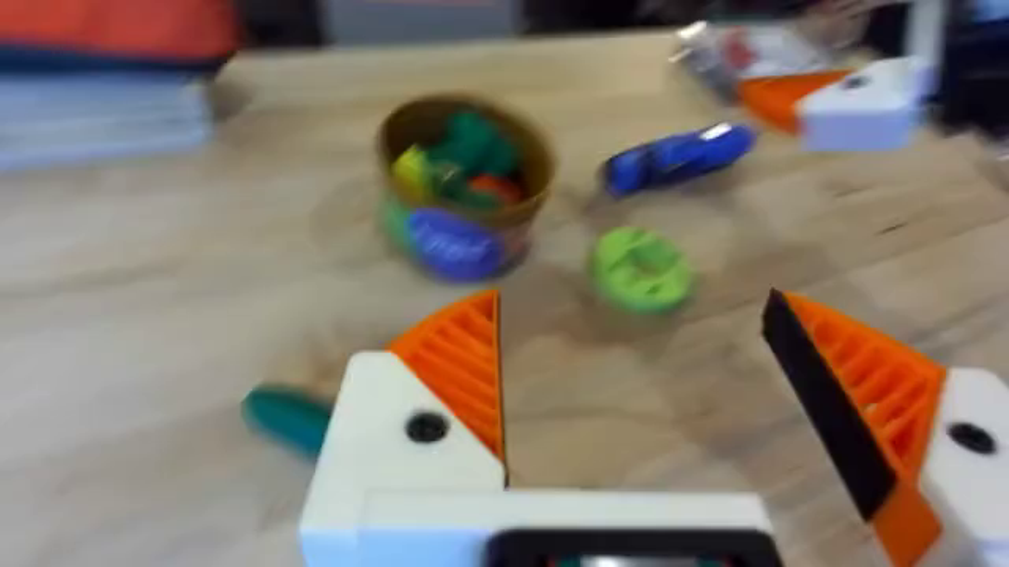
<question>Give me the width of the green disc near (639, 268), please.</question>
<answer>~9.0 cm</answer>
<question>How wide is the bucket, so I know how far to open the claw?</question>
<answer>~11.8 cm</answer>
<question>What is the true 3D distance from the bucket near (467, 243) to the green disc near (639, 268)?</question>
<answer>~18.5 cm</answer>
